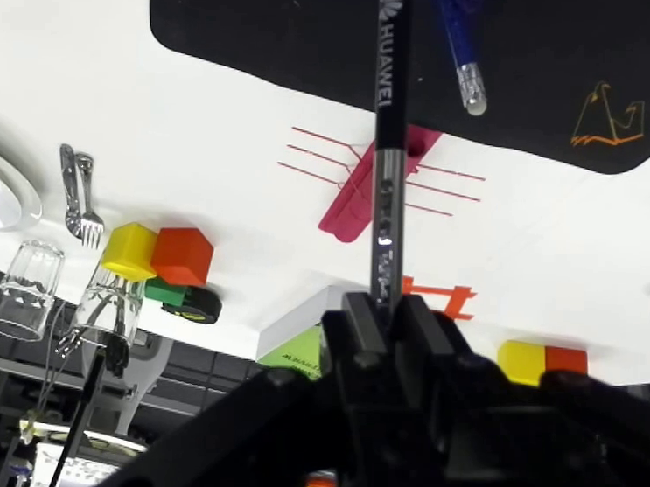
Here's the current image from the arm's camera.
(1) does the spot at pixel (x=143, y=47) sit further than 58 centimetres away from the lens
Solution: no
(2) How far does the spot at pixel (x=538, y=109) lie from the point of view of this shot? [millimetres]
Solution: Estimated at 454 millimetres.
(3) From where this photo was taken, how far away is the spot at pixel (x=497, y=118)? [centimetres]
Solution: Looks like 46.7 centimetres.
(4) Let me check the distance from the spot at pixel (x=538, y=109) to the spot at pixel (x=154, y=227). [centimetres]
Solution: roughly 44.1 centimetres
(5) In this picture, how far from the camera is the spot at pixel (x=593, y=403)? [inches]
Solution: Close to 4.7 inches.
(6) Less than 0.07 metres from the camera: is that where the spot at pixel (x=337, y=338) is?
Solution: no
